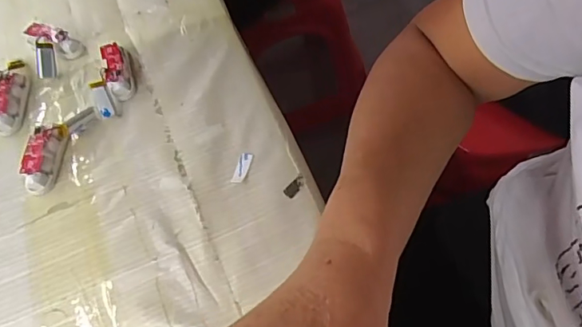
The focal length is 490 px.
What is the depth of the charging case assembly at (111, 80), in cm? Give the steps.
Opposite edges: (103, 44), (119, 116)
Actual span ~ 6.6 cm
Span in the image = sqrt((119 - 103)**2 + (116 - 44)**2) = 74 px
Depth = focal length * actual span / span in the image = 490 * 6.6 / 74 = 43.7 cm
